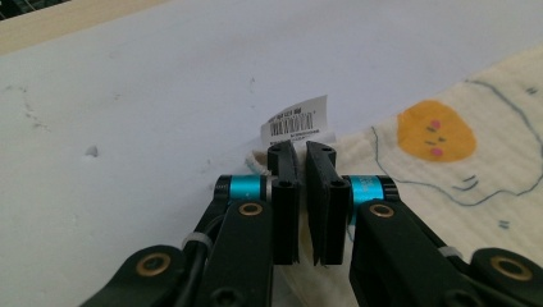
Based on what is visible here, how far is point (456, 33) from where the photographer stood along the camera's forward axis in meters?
0.169

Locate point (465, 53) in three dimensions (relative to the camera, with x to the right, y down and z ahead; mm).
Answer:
(113, -59, 160)

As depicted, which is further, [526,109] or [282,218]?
[526,109]

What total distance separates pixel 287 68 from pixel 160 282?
0.128 meters

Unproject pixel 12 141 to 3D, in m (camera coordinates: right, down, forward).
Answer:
(-0.123, -0.006, 0.131)

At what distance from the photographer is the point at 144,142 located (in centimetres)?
13.1

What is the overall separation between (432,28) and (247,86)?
12.2 cm

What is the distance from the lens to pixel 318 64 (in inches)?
6.12

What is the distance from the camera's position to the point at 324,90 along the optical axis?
0.480 ft

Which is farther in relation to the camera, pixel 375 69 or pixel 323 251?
pixel 375 69

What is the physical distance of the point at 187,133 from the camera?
13.3 centimetres

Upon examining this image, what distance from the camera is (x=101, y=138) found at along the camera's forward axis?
132 millimetres

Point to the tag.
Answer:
(295, 119)

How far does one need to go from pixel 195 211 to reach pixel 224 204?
0.123 feet

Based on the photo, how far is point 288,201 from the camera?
7.9 centimetres

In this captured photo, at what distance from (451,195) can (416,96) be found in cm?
5.4

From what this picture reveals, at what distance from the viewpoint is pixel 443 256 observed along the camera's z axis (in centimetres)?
5.5

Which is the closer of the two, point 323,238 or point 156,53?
point 323,238
